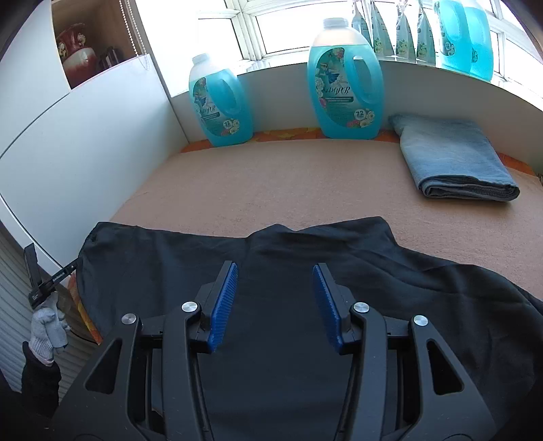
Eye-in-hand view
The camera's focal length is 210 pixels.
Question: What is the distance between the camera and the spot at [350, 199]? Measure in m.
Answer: 0.300 m

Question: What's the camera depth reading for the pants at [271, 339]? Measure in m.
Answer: 0.174 m

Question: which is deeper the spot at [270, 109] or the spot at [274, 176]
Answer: the spot at [270, 109]

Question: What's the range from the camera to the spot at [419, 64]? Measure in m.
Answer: 0.284 m

